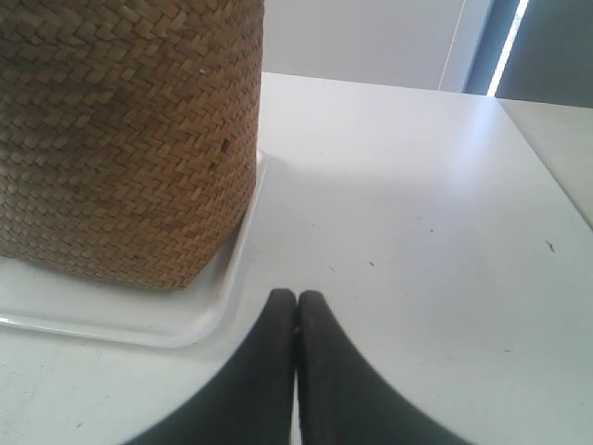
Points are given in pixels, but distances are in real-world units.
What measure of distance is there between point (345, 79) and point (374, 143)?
21.0 cm

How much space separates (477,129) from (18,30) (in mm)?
530

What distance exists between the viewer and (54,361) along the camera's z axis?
0.904 ft

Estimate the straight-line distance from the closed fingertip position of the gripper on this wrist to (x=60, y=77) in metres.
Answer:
0.167

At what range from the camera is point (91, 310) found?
30.8 centimetres

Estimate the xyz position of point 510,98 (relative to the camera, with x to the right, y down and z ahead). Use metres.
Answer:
(0.324, -0.157, 0.695)

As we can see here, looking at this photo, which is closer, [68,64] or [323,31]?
[68,64]

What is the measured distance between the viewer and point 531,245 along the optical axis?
39.8 centimetres

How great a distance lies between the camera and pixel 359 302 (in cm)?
33.0

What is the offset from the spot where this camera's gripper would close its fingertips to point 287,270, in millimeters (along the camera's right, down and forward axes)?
(-5, 20, 232)

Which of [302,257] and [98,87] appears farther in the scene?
[302,257]

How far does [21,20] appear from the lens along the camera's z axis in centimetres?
19.3

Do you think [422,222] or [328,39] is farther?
[328,39]

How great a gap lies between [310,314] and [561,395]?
0.253 meters

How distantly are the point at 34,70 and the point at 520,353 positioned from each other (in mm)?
321

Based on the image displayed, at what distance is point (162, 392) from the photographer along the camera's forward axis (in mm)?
263

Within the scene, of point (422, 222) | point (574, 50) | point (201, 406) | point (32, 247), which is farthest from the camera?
point (574, 50)

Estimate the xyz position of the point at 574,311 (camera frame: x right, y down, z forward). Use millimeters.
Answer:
(204, 79, 336)

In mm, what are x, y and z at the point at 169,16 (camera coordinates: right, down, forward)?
(-59, -87, 214)

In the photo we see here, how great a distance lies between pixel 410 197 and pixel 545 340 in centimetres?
17.8

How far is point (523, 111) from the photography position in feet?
2.120

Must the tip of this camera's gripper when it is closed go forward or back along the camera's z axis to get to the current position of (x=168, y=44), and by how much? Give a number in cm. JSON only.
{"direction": "forward", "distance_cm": 10.1}

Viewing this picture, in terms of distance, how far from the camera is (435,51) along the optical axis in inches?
26.38

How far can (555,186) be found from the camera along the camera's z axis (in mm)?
483

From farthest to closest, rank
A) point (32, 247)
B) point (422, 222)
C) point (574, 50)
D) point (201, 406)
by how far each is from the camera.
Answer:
point (574, 50)
point (422, 222)
point (32, 247)
point (201, 406)

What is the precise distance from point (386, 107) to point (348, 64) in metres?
0.110

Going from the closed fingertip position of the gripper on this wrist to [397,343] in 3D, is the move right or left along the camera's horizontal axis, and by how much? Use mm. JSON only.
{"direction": "right", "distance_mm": 67}
